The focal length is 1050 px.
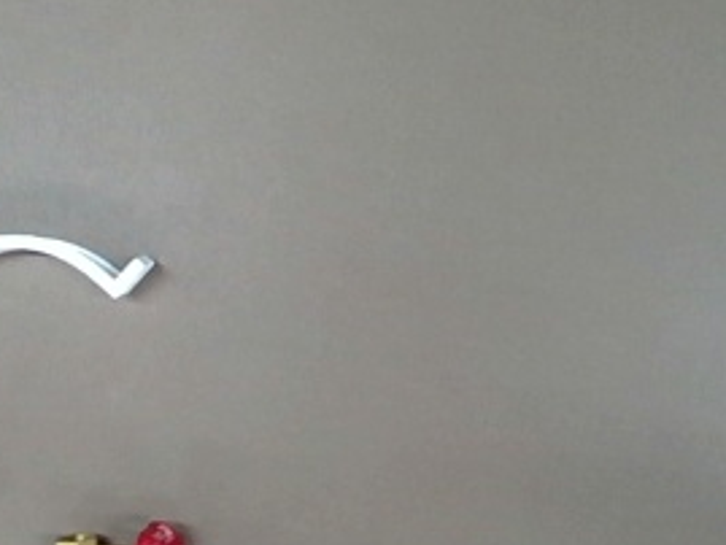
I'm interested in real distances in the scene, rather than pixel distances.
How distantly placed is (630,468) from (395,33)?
27.2 centimetres

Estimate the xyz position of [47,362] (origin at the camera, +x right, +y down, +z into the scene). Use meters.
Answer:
(-0.184, 0.052, 0.592)

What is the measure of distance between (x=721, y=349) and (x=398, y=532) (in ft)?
0.66

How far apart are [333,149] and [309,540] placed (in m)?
0.22

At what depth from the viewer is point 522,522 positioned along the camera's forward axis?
59.0 cm

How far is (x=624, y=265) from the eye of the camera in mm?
596

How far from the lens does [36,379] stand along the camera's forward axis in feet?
1.94

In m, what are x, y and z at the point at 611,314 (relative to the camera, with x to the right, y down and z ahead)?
(0.134, 0.025, 0.595)

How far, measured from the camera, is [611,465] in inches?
23.31

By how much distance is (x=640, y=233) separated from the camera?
597 millimetres

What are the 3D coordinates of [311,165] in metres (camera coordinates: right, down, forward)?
(-0.030, -0.058, 0.597)

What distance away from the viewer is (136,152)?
59.7 cm

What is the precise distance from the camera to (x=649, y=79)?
600 millimetres

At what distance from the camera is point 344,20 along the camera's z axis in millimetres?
600

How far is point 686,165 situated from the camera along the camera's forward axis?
23.56 inches

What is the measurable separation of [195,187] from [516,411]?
219 mm

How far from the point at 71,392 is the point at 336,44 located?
246 mm

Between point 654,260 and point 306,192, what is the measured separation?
0.19 metres
